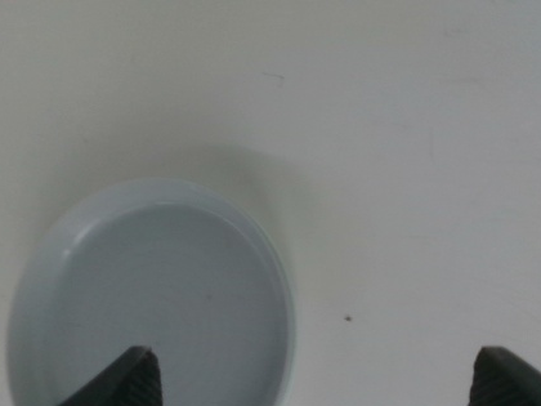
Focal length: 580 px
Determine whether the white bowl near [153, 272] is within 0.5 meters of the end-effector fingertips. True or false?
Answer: True
